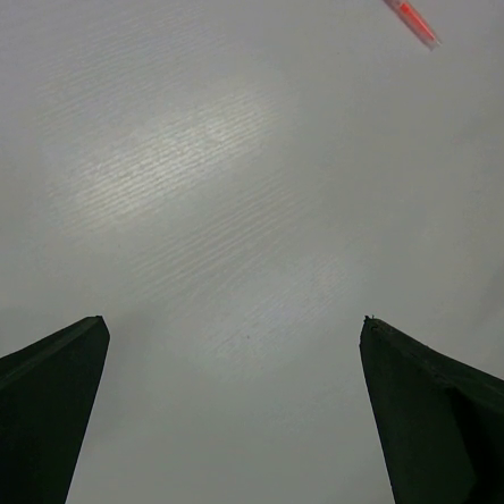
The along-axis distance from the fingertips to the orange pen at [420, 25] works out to 32 centimetres.
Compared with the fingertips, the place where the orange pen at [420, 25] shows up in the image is higher.
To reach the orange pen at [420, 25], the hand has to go right.
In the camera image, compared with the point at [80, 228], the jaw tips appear lower.
